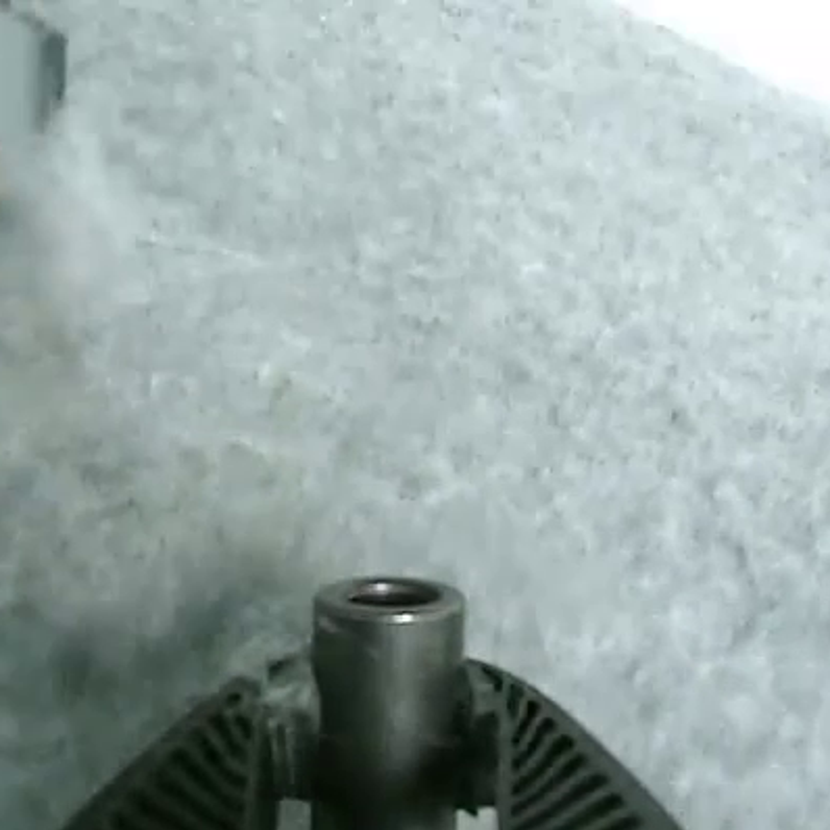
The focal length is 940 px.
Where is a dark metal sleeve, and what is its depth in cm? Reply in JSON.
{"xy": [388, 635], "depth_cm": 10.9}
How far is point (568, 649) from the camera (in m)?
0.186
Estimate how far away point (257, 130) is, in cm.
26.5
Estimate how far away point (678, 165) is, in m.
0.311
